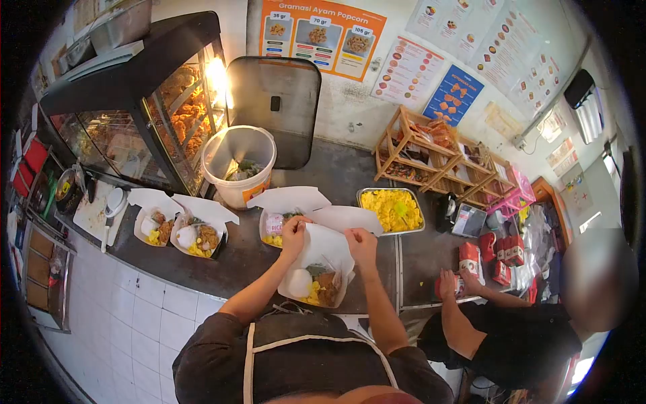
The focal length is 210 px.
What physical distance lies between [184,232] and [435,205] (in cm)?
115.9

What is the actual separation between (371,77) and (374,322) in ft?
2.69

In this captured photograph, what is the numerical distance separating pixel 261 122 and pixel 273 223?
1.748ft

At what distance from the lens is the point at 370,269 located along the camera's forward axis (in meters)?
0.48

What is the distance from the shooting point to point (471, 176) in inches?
37.42

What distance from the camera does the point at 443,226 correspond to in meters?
0.92

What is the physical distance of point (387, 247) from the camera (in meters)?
0.78

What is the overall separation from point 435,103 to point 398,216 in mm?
531

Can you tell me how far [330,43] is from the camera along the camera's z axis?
57.9 cm

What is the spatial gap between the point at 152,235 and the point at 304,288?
1.913ft

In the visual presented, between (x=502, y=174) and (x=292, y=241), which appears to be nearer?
(x=292, y=241)

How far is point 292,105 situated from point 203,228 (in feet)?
2.04

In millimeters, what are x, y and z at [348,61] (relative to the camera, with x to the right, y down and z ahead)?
(98, -512, 640)

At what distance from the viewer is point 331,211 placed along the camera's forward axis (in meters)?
0.74

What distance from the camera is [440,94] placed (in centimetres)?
69.3

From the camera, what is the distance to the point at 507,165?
2.906 feet

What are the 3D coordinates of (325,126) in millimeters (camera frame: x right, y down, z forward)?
(13, -349, 947)

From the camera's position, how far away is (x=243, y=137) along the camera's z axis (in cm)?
82.8

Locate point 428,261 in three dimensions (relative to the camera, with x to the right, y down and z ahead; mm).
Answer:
(482, 281, 822)

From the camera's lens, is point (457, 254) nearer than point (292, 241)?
No
